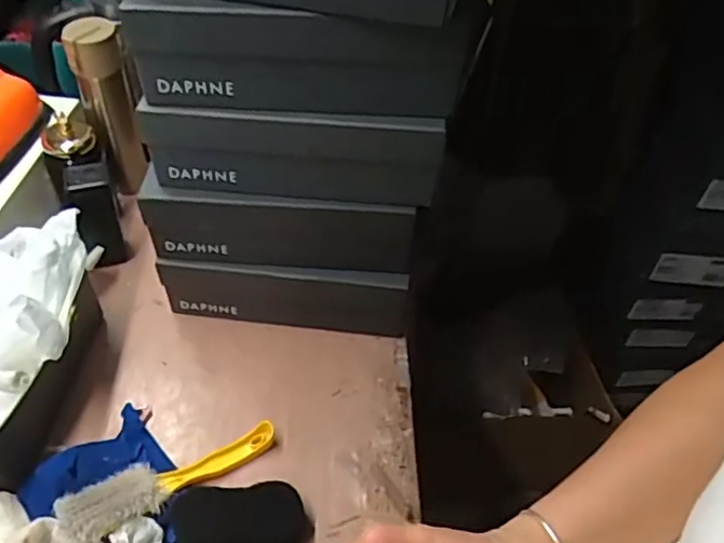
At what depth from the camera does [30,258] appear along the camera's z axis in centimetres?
70.9

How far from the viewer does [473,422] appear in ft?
3.914

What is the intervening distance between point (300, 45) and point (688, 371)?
395mm

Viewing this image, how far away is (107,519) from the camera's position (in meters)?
0.585

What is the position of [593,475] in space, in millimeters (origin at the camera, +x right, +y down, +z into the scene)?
(143, 129, 406)

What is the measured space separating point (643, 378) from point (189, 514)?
0.820 meters

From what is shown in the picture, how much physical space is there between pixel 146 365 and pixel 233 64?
1.190 feet

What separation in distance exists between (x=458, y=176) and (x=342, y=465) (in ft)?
1.819

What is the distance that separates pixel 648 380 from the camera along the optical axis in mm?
1125

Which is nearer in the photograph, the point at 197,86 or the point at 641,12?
the point at 197,86

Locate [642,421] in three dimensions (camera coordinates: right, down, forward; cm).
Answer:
(17.5, 9.7, 41.7)

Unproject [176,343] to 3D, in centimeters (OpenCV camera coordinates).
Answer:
(-22.7, 9.1, 77.7)

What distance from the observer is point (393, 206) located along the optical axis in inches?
26.94

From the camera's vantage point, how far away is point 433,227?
1103 millimetres

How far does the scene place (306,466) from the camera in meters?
0.669

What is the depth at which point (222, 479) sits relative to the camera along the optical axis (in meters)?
0.664

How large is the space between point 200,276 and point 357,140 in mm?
263

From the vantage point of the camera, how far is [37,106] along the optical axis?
88.4cm

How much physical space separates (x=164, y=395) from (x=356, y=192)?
0.317 m
